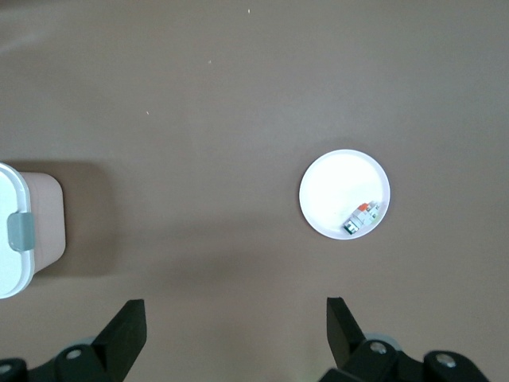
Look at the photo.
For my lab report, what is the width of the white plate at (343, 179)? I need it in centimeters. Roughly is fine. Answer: Looks like 19 centimeters.
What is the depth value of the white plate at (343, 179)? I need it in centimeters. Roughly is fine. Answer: Roughly 64 centimeters.
